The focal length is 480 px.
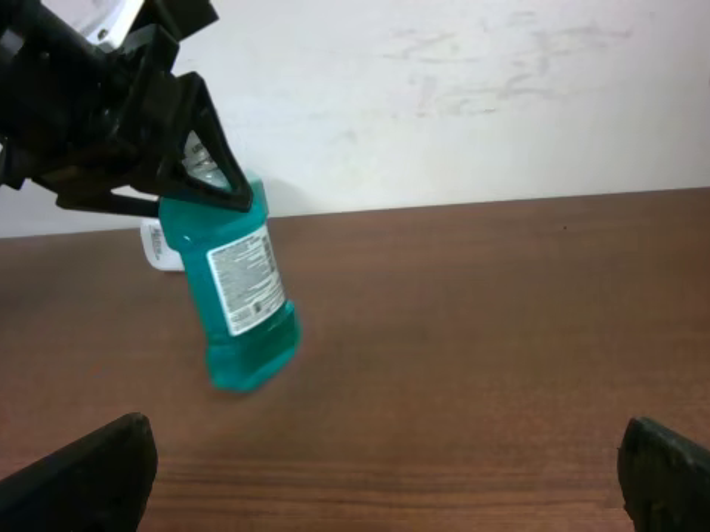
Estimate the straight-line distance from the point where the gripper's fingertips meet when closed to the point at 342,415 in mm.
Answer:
244

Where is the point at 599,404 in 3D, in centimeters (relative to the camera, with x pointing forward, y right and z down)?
(30.4, 16.1, 9.1)

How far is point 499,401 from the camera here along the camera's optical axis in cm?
32.0

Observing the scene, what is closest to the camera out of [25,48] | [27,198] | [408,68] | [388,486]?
[25,48]

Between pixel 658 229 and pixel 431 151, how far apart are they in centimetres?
27.1

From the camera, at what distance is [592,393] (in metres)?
0.313

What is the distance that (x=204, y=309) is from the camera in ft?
1.009

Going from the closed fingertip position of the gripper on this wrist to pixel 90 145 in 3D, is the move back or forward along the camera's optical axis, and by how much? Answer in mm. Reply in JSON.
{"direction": "forward", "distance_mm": 117}

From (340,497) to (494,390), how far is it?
0.126 meters

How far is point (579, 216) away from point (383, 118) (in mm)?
258

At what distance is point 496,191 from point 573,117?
0.406 feet

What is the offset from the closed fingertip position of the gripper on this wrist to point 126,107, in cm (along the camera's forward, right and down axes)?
(11.4, -10.3, -10.2)

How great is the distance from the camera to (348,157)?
60.4 centimetres

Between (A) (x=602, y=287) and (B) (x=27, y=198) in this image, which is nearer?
(A) (x=602, y=287)

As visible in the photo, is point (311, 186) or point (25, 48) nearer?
point (25, 48)

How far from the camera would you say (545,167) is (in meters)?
0.582

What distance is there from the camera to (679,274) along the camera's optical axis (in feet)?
1.368

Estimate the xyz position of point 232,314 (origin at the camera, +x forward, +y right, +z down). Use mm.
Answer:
(307, -76, 30)

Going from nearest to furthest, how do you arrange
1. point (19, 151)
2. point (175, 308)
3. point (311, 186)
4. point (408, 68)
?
point (19, 151)
point (175, 308)
point (408, 68)
point (311, 186)

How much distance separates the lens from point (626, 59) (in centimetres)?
51.0

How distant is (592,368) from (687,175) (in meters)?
0.383

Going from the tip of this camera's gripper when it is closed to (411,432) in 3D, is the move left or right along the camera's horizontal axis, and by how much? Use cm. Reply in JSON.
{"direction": "right", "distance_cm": 3.2}

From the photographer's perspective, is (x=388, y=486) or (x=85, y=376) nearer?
(x=388, y=486)

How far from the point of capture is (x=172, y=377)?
15.41 inches

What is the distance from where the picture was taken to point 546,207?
576 mm

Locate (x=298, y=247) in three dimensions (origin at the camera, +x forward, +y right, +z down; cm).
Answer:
(56.6, -6.5, -2.2)

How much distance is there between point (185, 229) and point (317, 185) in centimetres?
36.0
